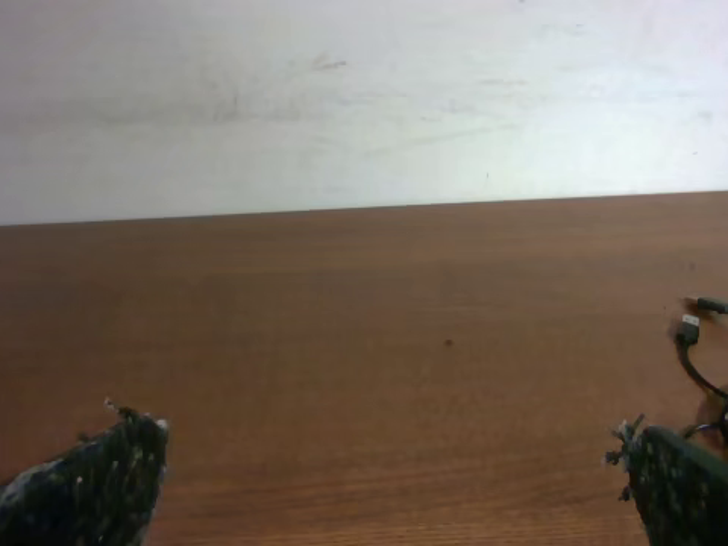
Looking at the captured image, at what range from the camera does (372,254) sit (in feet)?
1.733

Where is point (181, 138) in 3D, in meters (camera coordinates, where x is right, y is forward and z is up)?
(-0.214, 0.602, 0.159)

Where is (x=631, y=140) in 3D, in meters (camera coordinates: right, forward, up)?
(0.331, 0.579, 0.165)

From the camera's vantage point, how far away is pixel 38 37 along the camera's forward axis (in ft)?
1.814

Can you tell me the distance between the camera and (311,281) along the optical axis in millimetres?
491

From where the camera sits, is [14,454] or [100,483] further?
[14,454]

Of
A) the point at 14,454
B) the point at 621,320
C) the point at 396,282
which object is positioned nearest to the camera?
the point at 14,454

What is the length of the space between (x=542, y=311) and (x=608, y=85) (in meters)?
0.315

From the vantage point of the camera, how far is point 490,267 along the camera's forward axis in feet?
1.588

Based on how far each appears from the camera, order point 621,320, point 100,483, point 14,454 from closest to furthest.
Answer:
1. point 100,483
2. point 14,454
3. point 621,320

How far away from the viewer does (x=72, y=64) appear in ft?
1.855

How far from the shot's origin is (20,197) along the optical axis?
25.40 inches

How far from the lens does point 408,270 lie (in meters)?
0.494

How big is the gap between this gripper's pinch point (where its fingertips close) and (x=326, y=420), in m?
0.247

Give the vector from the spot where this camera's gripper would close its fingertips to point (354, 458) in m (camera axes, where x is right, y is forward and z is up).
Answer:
(-0.013, 0.207, -0.080)

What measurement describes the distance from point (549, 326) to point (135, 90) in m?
0.513

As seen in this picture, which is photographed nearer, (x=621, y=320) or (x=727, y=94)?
(x=621, y=320)

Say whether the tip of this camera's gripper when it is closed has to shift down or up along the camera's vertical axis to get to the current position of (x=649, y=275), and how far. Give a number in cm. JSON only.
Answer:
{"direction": "up", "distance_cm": 3.2}

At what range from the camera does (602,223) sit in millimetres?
548

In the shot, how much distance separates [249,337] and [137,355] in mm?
88

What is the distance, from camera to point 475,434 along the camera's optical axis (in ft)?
1.011

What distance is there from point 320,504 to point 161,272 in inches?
13.29

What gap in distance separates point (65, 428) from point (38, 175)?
40.8 cm

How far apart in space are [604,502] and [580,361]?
0.119 meters

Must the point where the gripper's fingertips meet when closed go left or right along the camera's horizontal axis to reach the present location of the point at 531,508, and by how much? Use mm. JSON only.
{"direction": "right", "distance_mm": 84}

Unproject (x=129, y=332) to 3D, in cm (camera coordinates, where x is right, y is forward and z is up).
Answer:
(-19.9, 43.8, -5.1)
